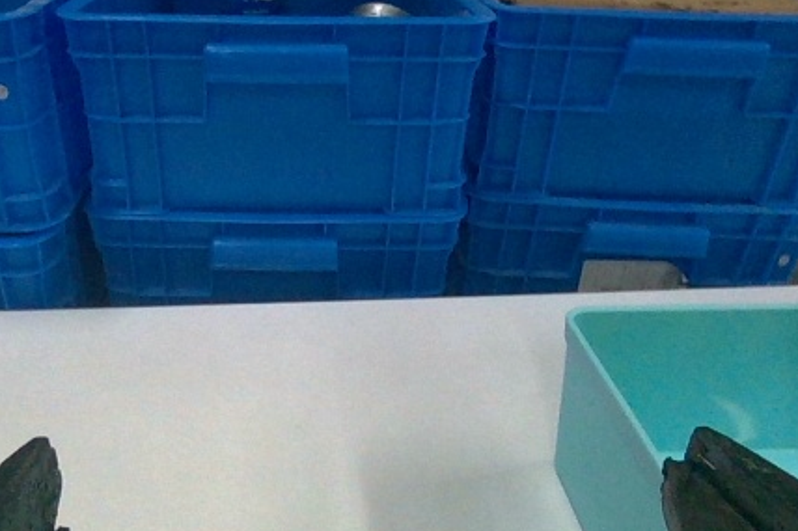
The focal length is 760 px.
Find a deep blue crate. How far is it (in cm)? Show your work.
Location: (312, 108)
Edge pixels: (82, 77), (472, 77)
Size in pixels = 472 - 82 = 390 px
Real size ~ 28.6 cm
Depth = focal length * real size / size in pixels = 760 * 28.6 / 390 = 55.7 cm
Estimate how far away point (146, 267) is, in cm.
63.0
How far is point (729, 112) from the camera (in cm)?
60.6
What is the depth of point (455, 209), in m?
0.62
